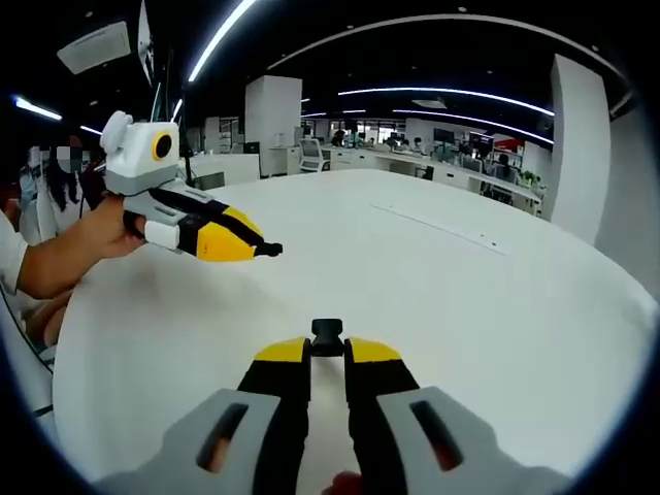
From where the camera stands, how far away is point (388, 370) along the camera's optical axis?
0.08 m

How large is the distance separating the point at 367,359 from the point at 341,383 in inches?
1.83

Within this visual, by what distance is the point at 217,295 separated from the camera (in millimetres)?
194

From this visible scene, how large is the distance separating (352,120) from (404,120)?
1.40m

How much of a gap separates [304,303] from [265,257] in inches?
3.94

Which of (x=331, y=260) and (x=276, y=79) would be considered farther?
(x=276, y=79)

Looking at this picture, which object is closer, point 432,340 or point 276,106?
point 432,340

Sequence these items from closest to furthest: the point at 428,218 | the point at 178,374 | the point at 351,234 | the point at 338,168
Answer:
the point at 178,374 → the point at 351,234 → the point at 428,218 → the point at 338,168

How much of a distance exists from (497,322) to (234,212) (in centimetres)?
29.1

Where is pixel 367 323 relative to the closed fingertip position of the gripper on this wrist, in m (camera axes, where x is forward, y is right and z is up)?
(0.051, 0.022, -0.008)

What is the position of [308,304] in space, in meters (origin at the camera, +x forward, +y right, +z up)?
(0.196, -0.018, -0.050)

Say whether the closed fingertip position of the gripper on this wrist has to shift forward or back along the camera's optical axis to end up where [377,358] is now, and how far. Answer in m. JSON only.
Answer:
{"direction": "back", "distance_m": 0.032}

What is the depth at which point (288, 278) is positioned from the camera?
23.1 cm

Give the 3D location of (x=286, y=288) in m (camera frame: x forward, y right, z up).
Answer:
(0.215, -0.043, -0.039)

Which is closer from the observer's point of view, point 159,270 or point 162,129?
point 162,129

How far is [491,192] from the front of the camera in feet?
8.07

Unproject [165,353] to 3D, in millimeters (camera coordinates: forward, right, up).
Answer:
(120, -126, -80)

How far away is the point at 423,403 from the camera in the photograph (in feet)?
0.19

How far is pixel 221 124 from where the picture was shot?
15.393 feet

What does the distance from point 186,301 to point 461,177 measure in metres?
2.47

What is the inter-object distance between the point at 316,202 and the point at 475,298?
1.303 feet

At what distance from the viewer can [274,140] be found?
168.52 inches

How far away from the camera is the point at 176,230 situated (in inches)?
5.47

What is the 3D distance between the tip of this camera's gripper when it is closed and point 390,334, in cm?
5.7

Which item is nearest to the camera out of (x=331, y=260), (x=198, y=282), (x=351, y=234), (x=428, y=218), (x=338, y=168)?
(x=198, y=282)

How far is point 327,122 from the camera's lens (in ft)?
17.18

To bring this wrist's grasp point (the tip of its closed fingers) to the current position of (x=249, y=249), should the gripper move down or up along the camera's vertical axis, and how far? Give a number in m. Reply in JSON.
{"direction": "up", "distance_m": 0.056}
